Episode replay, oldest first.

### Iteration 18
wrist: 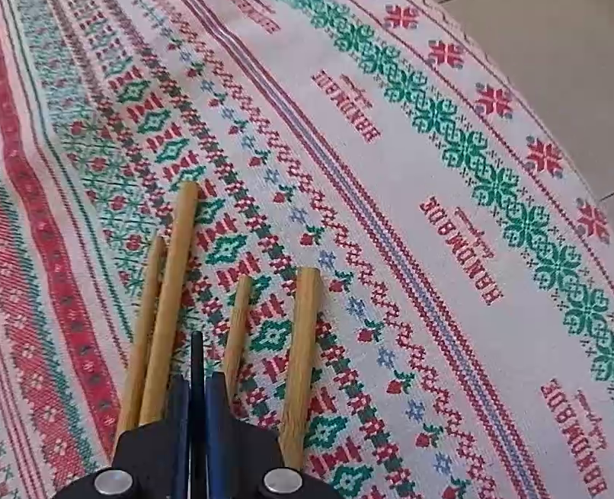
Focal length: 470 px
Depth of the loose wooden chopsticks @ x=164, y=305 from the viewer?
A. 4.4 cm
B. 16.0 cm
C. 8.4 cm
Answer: B.
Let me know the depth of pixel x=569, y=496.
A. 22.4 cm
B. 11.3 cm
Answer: B.

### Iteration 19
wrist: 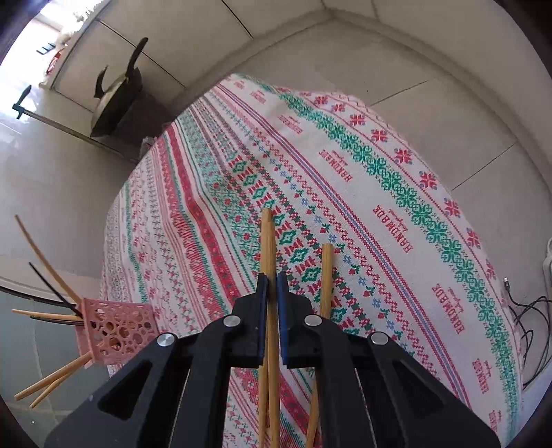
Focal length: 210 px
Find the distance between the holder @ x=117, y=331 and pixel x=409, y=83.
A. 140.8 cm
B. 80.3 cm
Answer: B.
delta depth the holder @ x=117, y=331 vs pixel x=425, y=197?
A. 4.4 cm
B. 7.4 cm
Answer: A.
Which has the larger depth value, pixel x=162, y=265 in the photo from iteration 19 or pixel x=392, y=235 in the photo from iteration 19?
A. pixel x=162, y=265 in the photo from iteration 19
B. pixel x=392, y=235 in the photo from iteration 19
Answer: A.
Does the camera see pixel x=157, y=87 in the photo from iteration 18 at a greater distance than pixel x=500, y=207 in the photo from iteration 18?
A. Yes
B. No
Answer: A.

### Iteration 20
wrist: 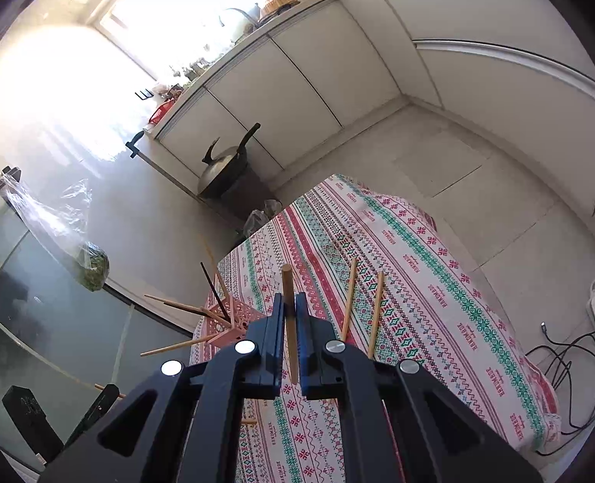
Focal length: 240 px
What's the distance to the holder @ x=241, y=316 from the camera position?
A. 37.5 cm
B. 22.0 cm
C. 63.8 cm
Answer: A.
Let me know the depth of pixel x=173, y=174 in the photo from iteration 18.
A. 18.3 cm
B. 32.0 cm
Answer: A.
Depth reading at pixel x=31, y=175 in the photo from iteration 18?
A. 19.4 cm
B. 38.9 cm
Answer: A.
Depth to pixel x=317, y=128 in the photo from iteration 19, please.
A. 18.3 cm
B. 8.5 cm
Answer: A.
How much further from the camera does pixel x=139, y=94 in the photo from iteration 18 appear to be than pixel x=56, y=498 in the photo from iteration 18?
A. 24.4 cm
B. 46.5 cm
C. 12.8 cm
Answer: C.
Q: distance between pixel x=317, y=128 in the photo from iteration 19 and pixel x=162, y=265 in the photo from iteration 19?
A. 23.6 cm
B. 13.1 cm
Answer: A.
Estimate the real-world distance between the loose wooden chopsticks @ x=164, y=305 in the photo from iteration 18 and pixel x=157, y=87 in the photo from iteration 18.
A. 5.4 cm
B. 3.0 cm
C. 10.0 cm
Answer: C.
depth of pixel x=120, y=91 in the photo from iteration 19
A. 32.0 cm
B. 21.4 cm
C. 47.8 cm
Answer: C.
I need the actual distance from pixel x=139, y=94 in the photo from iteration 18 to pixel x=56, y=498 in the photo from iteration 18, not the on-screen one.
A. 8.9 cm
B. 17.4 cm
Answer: B.
